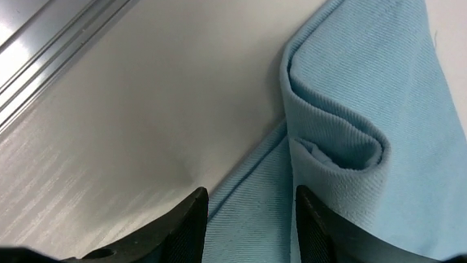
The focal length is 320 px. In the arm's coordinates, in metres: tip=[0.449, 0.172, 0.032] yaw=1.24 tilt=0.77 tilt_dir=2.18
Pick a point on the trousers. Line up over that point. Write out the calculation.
Trousers: pixel (345, 144)
Where the gripper would land: (230, 180)
Offset right in the image ~ 0.046 m
Offset up in the image ~ 0.020 m
Image right, in the arm's axes = (cos(yaw), sin(yaw)) = (cos(1.24), sin(1.24)) = (0.325, 0.946)
Image up, in the arm's axes = (-sin(yaw), cos(yaw)) = (-0.946, 0.325)
Move = offset right * image right + offset up * image up = 0.046 * (0.325, 0.946) + 0.020 * (-0.946, 0.325) = (-0.004, 0.050) m
Target = tip + move = (0.449, 0.172) + (-0.004, 0.050) = (0.445, 0.222) m
Length of the move = sqrt((-0.004)**2 + 0.050**2) = 0.050 m
Lined up before the move (within 0.02 m)? 0.050 >= 0.02, so no
